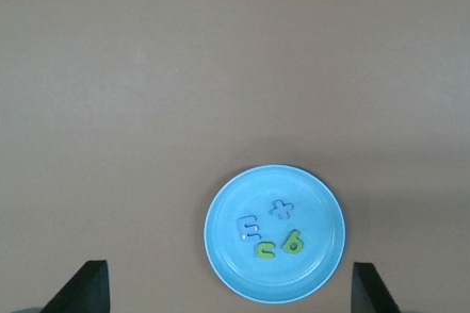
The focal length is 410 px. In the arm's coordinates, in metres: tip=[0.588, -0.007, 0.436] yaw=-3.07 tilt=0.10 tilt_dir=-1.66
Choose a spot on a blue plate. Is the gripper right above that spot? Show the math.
Blue plate: at (275, 224)
Going straight down, the gripper lands at: (245, 176)
Error right in the picture ≈ 0.042 m
Error up in the picture ≈ -0.072 m
Picture right, in the arm's axes = (cos(yaw), sin(yaw)) = (cos(-3.07), sin(-3.07)) = (-0.997, -0.072)
Picture up, in the arm's axes = (-sin(yaw), cos(yaw)) = (0.072, -0.997)
Move = error right · picture right + error up · picture up = 0.042 · (-0.997, -0.072) + (-0.072) · (0.072, -0.997) = (-0.047, 0.069) m
New position = tip + move = (0.588, -0.007) + (-0.047, 0.069) = (0.541, 0.062) m
Distance to move = √((-0.047)² + 0.069²) = 0.083 m
Lined up (within 0.02 m)? 0.083 ≥ 0.02, so no
